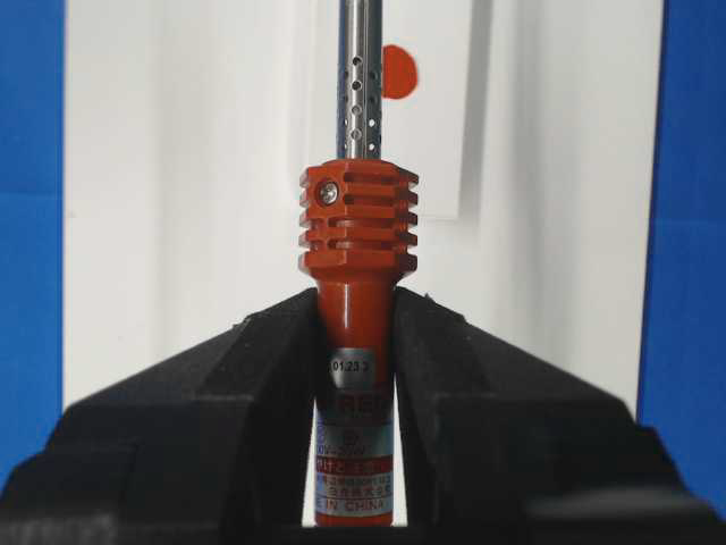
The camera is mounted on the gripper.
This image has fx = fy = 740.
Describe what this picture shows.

Two black gripper jaws hold a soldering iron with an orange-red handle and a perforated metal shaft, above a white surface with blue on both sides and a red dot near the top.

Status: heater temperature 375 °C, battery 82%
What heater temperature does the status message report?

375 °C

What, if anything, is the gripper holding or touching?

The black jaws are closed around the orange-red handle of a soldering iron.

Determine the distance from the soldering iron at pixel column 354, row 260 to the spot at pixel column 171, row 488. Roughly is fine. Say it as you would aloud.

eight centimetres

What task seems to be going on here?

The gripper seems to be picking up or handling a soldering iron over a white surface.

